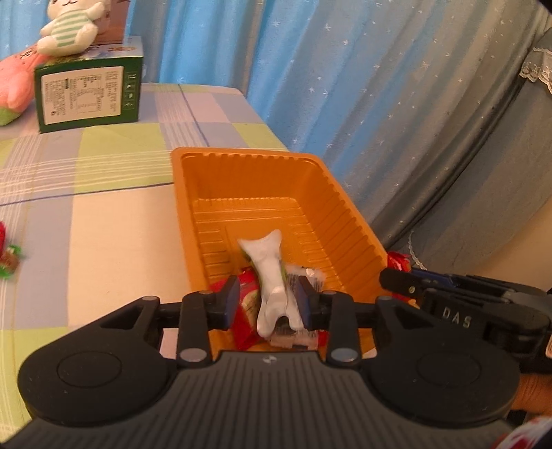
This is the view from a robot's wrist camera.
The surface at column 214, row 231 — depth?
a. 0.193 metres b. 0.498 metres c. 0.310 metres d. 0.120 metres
c
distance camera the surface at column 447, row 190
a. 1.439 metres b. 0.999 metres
b
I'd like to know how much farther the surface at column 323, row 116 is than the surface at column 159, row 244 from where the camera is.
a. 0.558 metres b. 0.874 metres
a
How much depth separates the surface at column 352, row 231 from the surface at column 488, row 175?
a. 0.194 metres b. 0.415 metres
b
